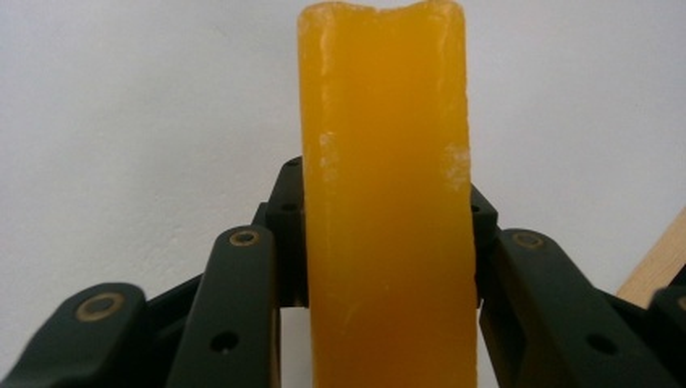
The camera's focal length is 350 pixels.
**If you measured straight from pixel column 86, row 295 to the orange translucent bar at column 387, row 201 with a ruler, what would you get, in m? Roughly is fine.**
0.06 m

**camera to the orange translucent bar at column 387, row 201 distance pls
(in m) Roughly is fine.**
0.07 m

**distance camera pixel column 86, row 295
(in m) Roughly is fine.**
0.06 m

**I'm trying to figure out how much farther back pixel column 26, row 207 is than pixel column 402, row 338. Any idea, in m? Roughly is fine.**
0.08 m

